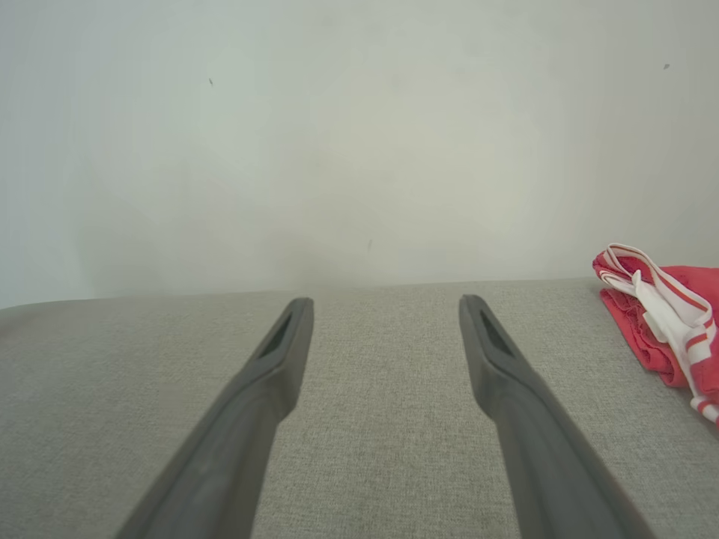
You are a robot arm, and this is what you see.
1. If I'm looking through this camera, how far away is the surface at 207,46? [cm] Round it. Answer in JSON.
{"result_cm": 51}
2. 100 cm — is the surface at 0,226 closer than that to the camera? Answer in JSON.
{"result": true}
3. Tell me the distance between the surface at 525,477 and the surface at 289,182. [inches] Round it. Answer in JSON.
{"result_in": 21}
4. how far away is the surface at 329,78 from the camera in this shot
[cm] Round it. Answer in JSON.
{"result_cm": 49}
